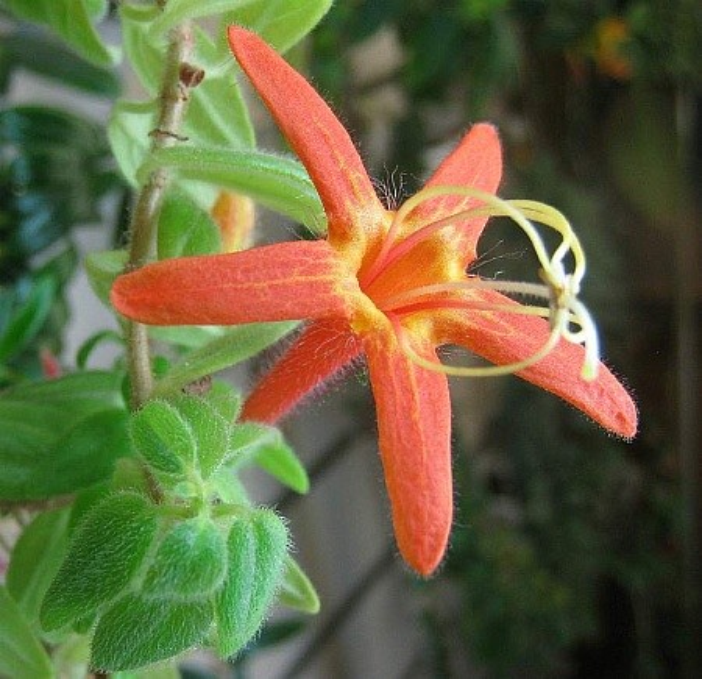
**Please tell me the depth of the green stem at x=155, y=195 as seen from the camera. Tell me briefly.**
About 15.0 cm from the camera.

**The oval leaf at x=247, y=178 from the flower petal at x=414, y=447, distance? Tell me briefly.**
About 3.5 cm apart.

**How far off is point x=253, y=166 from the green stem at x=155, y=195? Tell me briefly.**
roughly 1.2 cm

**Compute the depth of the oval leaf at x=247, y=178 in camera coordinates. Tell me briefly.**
14.8 cm or so.

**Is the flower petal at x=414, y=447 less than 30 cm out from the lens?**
yep

